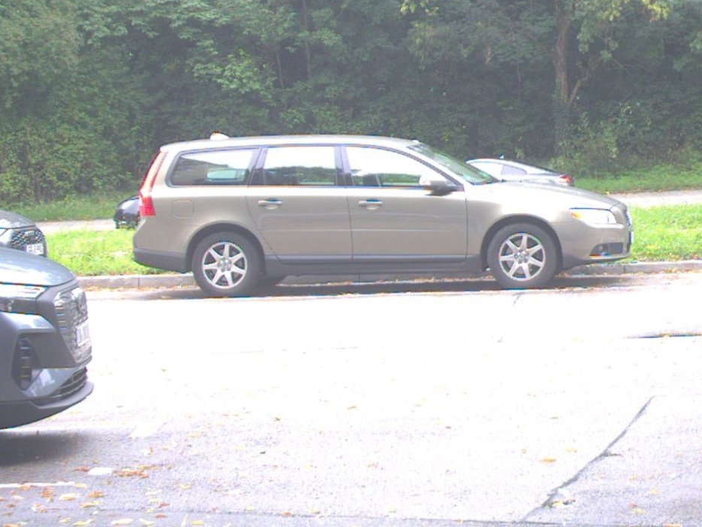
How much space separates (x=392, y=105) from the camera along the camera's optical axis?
64.1 metres

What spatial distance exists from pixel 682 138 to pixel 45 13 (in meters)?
16.0

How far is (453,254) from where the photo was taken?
24.2 metres

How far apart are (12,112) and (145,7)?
4.33m

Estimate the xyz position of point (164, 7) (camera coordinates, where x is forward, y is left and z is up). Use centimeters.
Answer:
(6129, 440, 600)

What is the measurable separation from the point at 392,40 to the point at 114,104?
271 inches

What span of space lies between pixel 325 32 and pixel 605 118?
779 cm

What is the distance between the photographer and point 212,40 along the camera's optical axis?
66.3 m

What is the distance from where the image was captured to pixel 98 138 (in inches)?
2447

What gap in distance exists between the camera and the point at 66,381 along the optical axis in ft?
43.0

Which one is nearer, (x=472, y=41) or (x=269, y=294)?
(x=269, y=294)

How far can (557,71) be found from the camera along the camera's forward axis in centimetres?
7669

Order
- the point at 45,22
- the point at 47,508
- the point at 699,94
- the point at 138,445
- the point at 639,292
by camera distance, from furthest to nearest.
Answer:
the point at 699,94, the point at 45,22, the point at 639,292, the point at 138,445, the point at 47,508

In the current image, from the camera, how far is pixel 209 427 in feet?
47.6

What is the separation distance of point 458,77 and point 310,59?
395 cm

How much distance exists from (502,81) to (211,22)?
329 inches

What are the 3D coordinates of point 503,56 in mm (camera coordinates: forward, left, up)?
(65806, -3888, 5232)

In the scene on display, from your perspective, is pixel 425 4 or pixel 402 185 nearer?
pixel 402 185

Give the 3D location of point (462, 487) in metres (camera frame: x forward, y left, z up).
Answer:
(11.91, -0.51, -1.03)

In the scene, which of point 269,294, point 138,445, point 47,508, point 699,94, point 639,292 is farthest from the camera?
point 699,94

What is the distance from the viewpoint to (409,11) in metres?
62.7

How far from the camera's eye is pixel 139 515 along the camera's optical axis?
11.5 m

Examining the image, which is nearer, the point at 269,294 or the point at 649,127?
the point at 269,294
